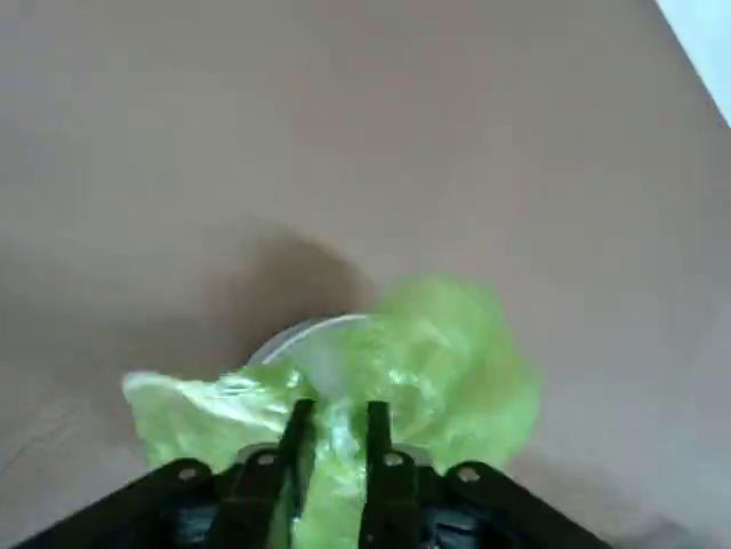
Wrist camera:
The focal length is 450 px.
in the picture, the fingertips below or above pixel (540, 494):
Above
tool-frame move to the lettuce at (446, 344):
Right by 4 cm, then up by 3 cm, then forward by 1 cm
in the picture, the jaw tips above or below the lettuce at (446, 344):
Below
